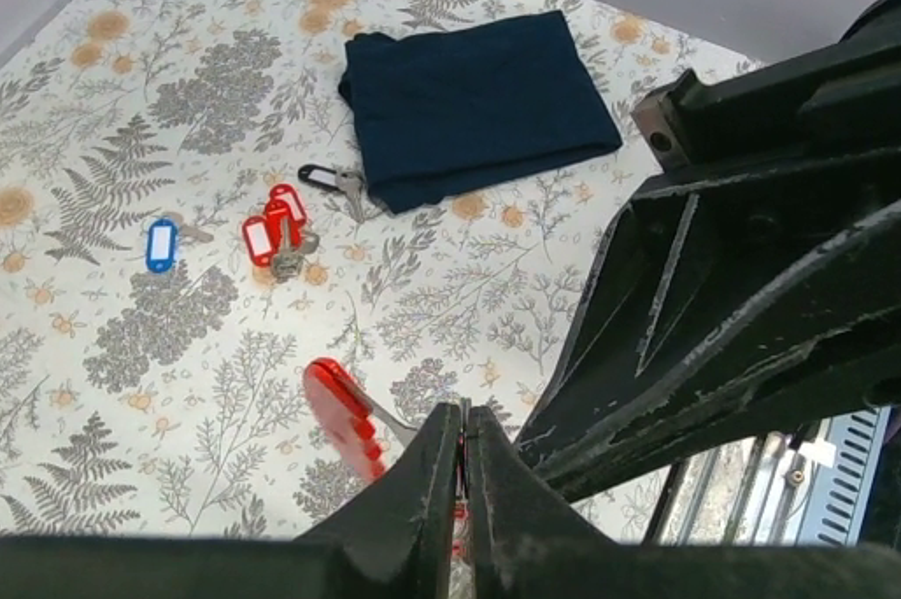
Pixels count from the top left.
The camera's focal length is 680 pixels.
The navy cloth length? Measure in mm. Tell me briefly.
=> I'd put the navy cloth at 219 mm.
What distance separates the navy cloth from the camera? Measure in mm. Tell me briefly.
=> Around 606 mm.
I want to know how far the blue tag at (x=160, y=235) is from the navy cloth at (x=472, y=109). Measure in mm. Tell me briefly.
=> I get 289 mm.
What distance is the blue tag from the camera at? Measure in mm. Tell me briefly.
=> Looks like 568 mm.
